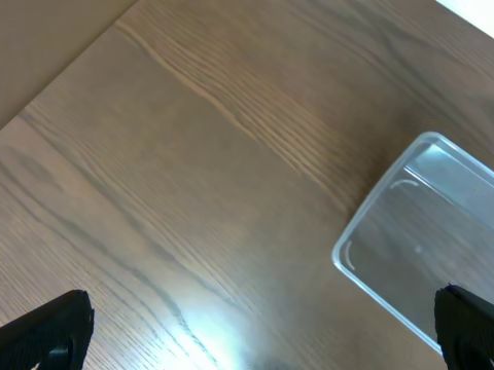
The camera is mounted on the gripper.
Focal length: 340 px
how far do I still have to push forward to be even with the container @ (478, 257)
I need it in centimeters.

27.7 cm

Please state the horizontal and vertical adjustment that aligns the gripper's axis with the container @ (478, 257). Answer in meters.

right: 0.266 m, then down: 0.203 m

